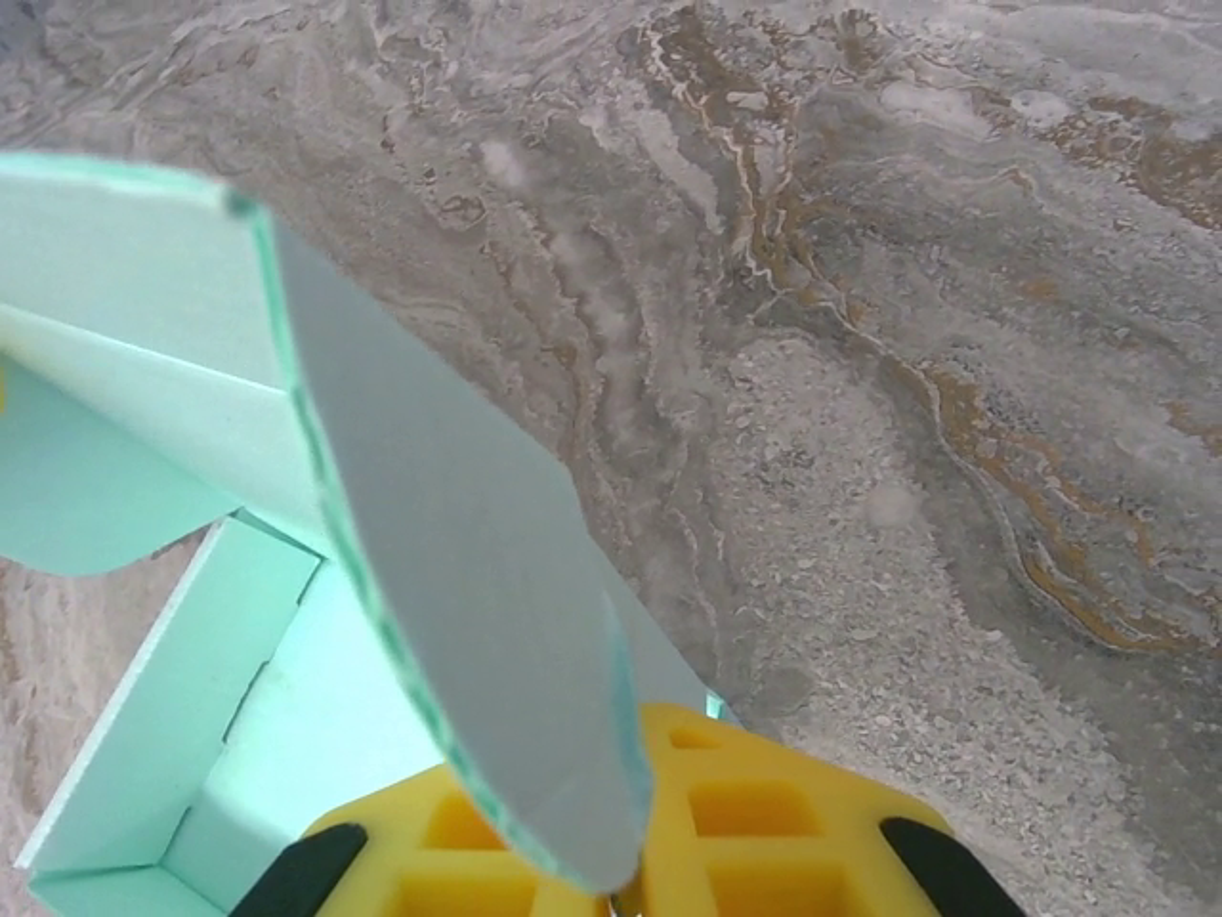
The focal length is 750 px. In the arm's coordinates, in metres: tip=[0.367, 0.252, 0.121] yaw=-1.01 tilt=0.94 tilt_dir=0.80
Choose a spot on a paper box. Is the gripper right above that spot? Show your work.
Paper box: at (401, 602)
Spot straight below the gripper: (622, 741)
Offset right in the picture ~ 0.003 m
Offset up in the picture ~ 0.003 m
Picture right, in the arm's axes = (cos(yaw), sin(yaw)) = (cos(-1.01), sin(-1.01)) = (0.532, -0.847)
Picture up, in the arm's axes = (-sin(yaw), cos(yaw)) = (0.847, 0.532)
Move = offset right * picture right + offset up * picture up = 0.003 * (0.532, -0.847) + 0.003 * (0.847, 0.532) = (0.004, -0.001) m
Target = tip + move = (0.367, 0.252) + (0.004, -0.001) = (0.371, 0.251) m
Distance to move = sqrt(0.004**2 + (-0.001)**2) = 0.004 m
Lined up (within 0.02 m)? 0.004 < 0.02, so yes
